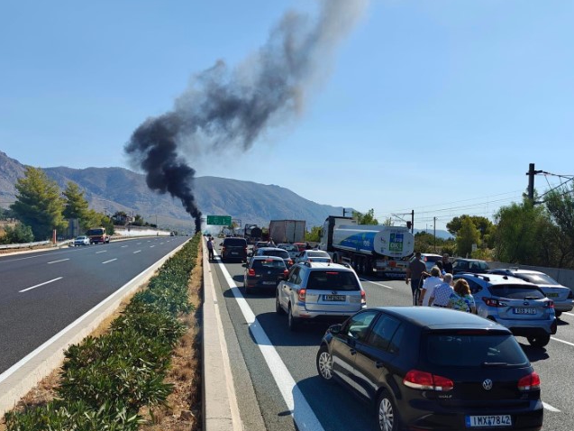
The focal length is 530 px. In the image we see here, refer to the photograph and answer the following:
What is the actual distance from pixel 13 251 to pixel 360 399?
47.8 meters

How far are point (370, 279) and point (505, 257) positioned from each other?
36.3 ft

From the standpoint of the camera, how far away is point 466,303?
10.2 meters

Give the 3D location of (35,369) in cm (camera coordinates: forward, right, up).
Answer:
(773, -362, -222)

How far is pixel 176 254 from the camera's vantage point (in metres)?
29.8

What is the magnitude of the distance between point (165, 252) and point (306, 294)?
37.9 metres

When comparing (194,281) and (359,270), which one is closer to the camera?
(194,281)

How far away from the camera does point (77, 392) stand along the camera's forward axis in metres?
5.53

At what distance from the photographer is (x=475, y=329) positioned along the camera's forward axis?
19.1 ft

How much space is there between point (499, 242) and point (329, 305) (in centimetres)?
2794

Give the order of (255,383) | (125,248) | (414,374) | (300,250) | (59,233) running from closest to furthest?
(414,374) < (255,383) < (300,250) < (125,248) < (59,233)

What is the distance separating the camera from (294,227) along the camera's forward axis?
6008 cm

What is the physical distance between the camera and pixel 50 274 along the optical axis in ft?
80.6

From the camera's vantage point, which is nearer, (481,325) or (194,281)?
(481,325)

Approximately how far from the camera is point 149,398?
19.1 ft

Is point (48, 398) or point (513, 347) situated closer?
point (513, 347)

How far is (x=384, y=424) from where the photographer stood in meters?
5.89

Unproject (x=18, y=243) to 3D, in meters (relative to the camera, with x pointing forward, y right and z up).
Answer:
(53.42, -26.71, -2.74)

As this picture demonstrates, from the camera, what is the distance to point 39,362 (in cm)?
821

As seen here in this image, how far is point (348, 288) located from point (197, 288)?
8.71m

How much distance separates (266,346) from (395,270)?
21.7 meters

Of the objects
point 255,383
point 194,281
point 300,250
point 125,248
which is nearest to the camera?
point 255,383

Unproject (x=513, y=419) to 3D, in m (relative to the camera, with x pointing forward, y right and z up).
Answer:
(5.45, 2.32, -2.09)
